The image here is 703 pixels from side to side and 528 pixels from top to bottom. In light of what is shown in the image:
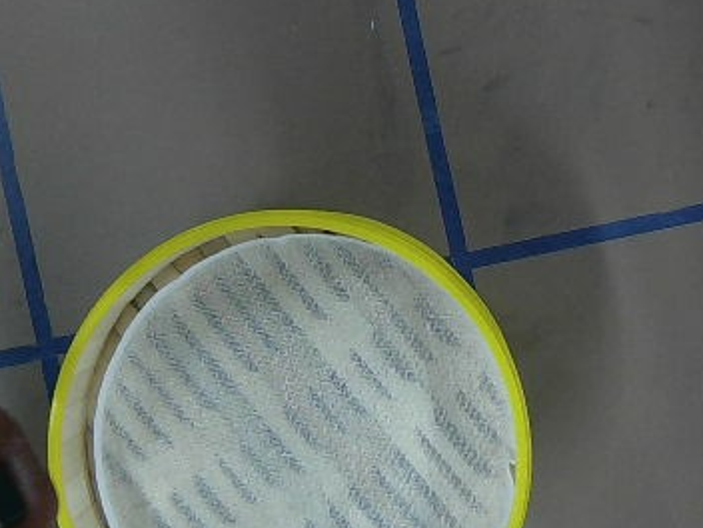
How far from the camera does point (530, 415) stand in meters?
0.531

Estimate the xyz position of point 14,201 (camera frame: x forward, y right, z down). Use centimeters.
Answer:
(55.5, -19.2, -3.7)

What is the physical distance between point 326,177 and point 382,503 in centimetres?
18.7

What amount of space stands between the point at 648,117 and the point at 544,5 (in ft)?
0.287

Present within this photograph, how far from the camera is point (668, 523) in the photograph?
0.526 m

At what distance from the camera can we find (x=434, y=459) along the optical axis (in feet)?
1.479

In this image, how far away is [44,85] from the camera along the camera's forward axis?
1.803 ft

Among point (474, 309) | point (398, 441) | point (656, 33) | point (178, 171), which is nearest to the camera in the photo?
point (474, 309)

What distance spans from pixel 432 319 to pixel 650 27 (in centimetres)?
21.8

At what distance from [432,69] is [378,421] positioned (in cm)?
20.4

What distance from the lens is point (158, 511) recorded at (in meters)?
0.468

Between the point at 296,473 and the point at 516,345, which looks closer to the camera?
the point at 296,473

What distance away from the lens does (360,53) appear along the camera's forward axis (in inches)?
20.81

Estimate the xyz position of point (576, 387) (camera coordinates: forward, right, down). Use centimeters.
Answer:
(52.7, 13.0, 7.1)

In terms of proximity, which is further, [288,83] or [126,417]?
[288,83]

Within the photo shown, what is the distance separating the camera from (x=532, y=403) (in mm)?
531

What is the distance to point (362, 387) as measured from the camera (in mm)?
453

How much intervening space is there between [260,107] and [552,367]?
0.225 metres

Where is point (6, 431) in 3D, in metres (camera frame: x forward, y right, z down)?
(0.383, -0.135, 0.066)

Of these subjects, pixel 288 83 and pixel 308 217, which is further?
pixel 288 83

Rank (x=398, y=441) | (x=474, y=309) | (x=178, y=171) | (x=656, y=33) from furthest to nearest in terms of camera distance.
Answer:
(x=178, y=171), (x=656, y=33), (x=398, y=441), (x=474, y=309)

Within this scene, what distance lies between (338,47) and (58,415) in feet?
0.807

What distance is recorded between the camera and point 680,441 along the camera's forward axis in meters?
0.522
